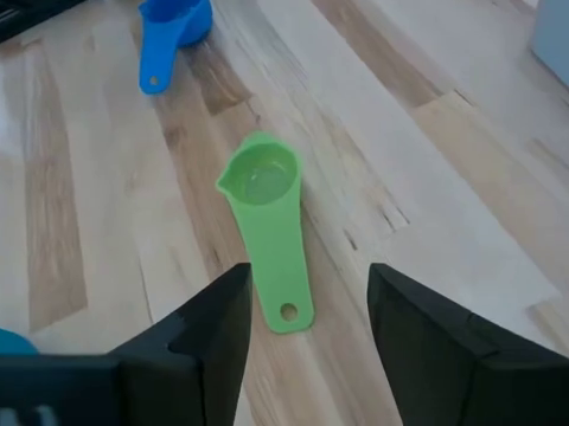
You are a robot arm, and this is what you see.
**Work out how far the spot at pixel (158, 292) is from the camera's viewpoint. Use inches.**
10.0

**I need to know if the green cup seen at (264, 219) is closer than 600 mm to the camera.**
Yep.

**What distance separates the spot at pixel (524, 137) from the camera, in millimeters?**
249

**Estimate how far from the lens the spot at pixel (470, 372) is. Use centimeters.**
6.0

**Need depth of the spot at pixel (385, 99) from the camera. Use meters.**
0.289

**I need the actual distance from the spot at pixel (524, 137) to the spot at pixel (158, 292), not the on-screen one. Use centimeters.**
25.9

